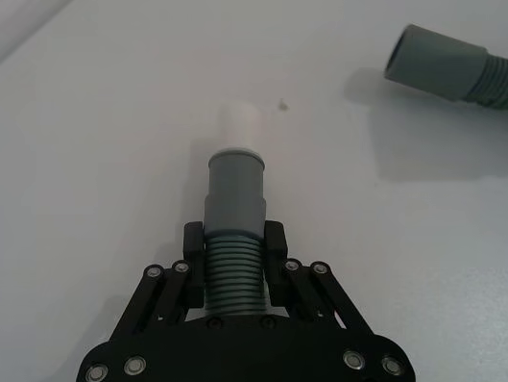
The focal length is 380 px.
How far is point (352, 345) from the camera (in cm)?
10.5
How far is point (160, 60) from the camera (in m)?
0.22
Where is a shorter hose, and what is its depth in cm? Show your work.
Location: (235, 190)
Edges: (205, 231), (263, 231)
Apparent span = 263 - 205 = 58 px
Actual span ~ 2.4 cm
Distance from the camera = focal length * actual span / apparent span = 380 * 2.4 / 58 = 15.7 cm
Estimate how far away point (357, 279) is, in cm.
16.0
